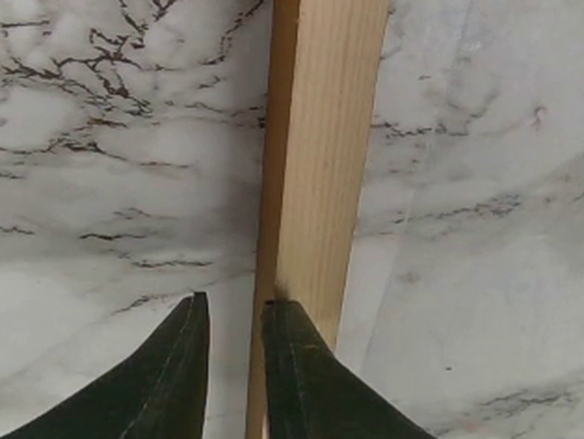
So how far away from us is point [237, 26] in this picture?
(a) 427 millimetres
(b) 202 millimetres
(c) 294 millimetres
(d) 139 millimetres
(d)
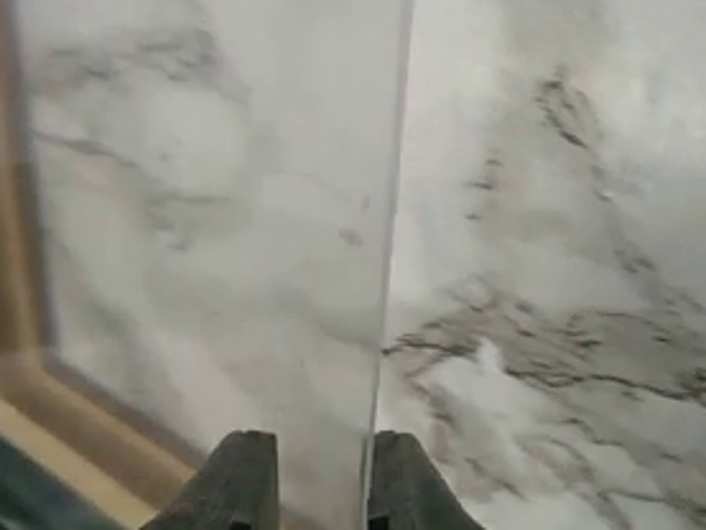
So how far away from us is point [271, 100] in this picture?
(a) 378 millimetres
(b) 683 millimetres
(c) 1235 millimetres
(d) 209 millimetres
(d)
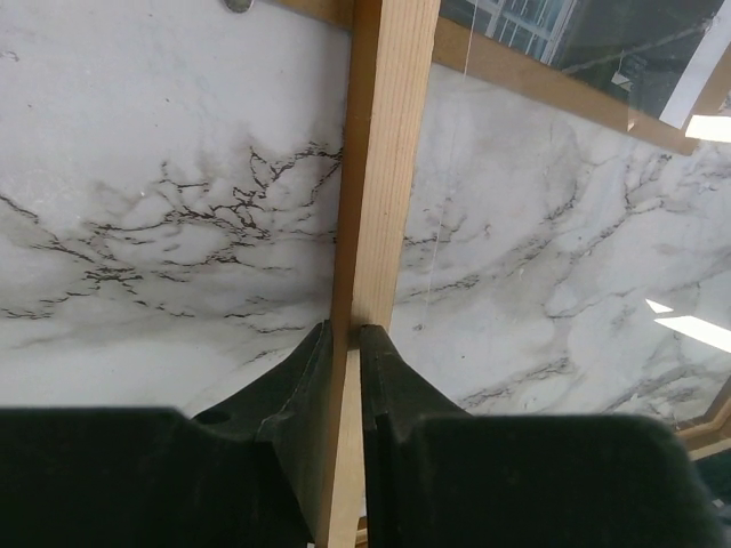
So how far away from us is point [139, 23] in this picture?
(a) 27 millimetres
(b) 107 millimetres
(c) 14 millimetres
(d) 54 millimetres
(b)
